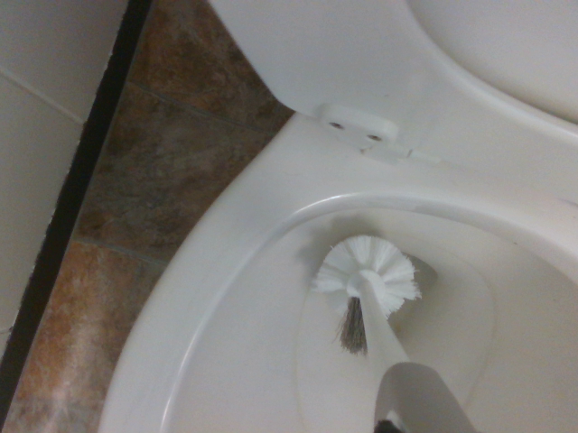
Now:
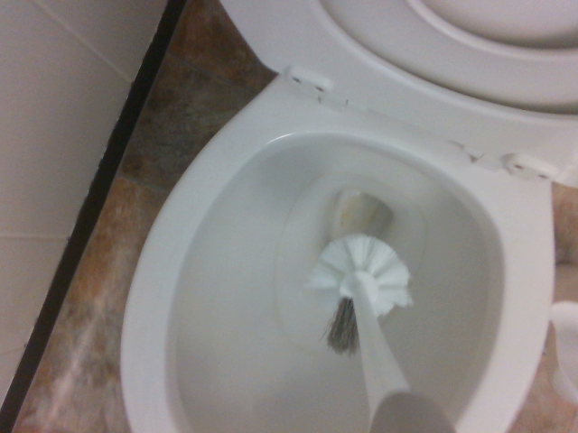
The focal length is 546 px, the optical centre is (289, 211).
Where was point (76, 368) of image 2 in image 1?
out of view
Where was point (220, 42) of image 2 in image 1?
[193, 65]
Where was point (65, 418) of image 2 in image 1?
out of view
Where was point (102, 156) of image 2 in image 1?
[50, 218]
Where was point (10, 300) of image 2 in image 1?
out of view
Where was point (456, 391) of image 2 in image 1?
out of view
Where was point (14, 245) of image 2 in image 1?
out of view
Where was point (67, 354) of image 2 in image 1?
out of view
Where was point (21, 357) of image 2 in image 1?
out of view
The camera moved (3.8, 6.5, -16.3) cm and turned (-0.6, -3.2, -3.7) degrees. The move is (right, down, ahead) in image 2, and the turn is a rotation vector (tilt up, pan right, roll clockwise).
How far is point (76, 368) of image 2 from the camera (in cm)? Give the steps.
Match in image 1: out of view, so can't triangulate
Estimated depth ≈ 86.4 cm
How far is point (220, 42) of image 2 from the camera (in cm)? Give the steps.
Match in image 1: (193, 65)
Lens distortion: small
Corrected for the turn = (193, 65) rotated by (0.6, 3.2, 3.7) degrees = (234, 55)
Disparity in x = 234 − 220 = 14 px
Pixels from centre = 234 − 289 = -55 px
Depth = (focal length × move right − pixels from centre × move ahead) / disparity = (546 × 3.8 − (-55) × (-16.3)) / 14 = (2074.8 − 896.5) / 14 = 1178.3 / 14 = 84.2 cm
